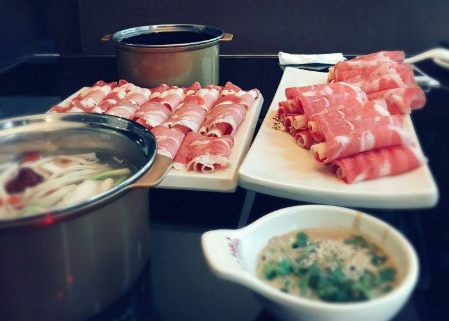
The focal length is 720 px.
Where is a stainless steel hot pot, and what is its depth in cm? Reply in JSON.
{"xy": [169, 54], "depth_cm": 97.1}
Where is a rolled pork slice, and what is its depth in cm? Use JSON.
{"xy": [359, 137], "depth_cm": 77.2}
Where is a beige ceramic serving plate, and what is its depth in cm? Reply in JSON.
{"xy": [317, 178], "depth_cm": 77.4}
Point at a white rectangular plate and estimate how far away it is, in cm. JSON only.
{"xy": [219, 176], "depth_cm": 77.6}
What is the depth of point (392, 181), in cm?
75.3
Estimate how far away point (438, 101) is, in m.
1.004
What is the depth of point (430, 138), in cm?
88.4
